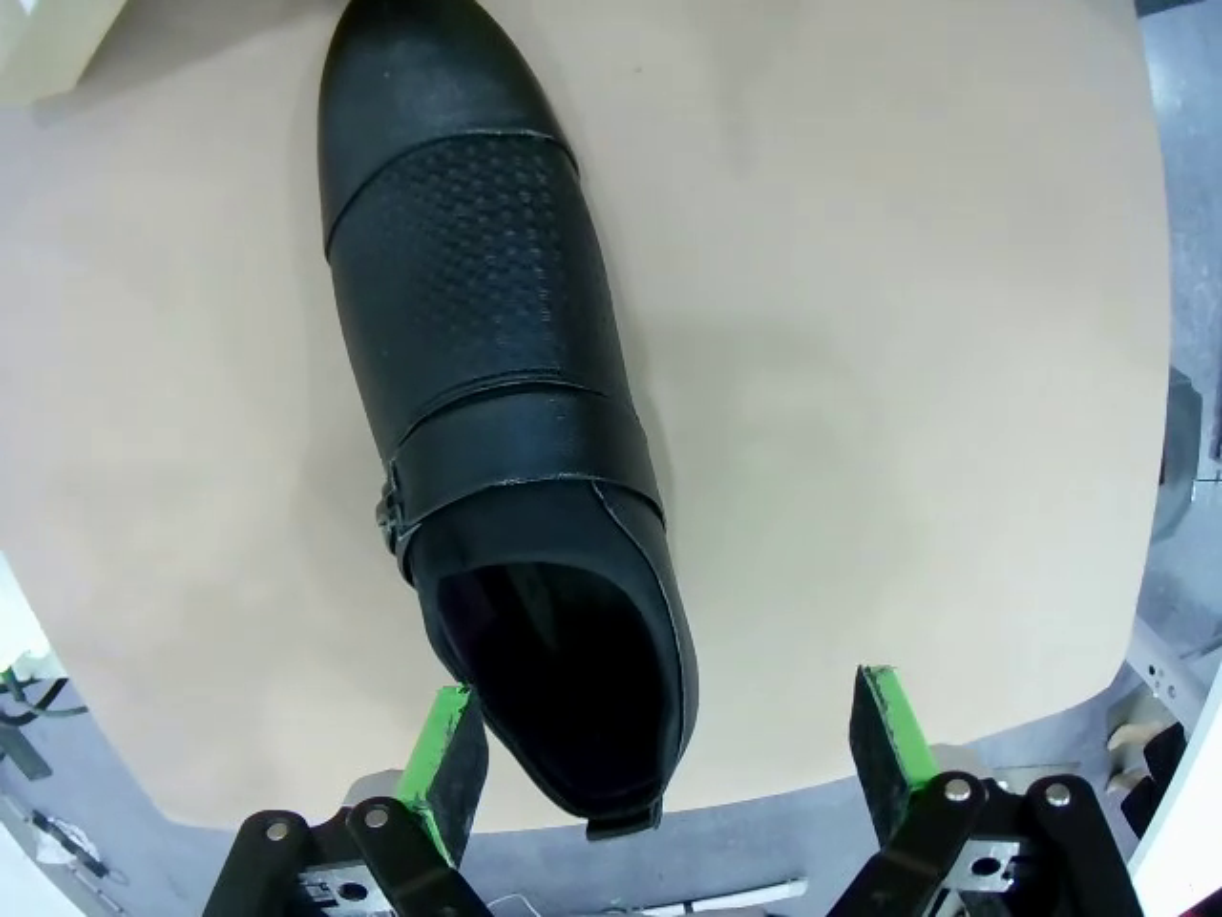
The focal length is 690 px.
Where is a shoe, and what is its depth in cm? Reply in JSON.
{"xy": [520, 511], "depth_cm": 15.1}
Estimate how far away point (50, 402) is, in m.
0.242
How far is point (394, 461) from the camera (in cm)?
17.5
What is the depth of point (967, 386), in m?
0.241
